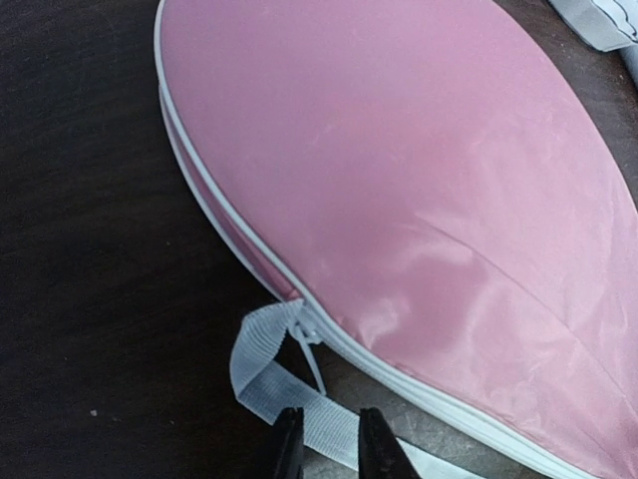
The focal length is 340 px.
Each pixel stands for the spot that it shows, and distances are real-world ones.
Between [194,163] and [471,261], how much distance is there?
0.115m

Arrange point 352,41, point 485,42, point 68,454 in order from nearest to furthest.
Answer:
1. point 68,454
2. point 352,41
3. point 485,42

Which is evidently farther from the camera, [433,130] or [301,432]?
[433,130]

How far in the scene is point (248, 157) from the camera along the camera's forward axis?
112mm

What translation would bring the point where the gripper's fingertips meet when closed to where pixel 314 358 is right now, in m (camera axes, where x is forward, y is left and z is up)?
(0.019, 0.006, 0.015)

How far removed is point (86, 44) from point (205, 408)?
0.531 feet

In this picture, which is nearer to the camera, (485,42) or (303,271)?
(303,271)

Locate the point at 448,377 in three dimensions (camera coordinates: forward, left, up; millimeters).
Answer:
(121, -48, -51)

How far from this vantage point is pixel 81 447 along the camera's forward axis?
83mm

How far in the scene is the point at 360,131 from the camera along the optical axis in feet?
0.414

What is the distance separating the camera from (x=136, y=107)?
0.108 metres

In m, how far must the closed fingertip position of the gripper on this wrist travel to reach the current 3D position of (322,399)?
0.017

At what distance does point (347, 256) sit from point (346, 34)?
0.102 metres

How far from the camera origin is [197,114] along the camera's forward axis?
0.361 feet

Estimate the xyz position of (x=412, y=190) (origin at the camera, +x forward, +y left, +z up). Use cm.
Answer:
(12.9, -3.4, 2.4)

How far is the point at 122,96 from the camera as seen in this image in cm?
10.7

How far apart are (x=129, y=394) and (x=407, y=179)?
0.428 ft

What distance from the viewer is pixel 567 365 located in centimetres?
14.1

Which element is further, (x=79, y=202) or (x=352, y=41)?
(x=352, y=41)

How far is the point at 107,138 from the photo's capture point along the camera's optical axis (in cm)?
10.4

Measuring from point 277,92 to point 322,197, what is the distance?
0.046 metres

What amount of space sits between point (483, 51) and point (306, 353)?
0.187 m

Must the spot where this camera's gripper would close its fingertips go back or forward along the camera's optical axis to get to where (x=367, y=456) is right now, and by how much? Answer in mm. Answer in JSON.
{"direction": "back", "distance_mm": 20}

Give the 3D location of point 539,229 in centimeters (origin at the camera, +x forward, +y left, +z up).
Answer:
(14.9, -10.9, 1.1)

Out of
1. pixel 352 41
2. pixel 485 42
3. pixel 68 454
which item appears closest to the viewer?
pixel 68 454

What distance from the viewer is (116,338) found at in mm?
95

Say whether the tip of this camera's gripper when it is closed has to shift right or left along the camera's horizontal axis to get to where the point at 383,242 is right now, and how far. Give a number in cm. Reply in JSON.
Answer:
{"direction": "right", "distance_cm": 1.9}
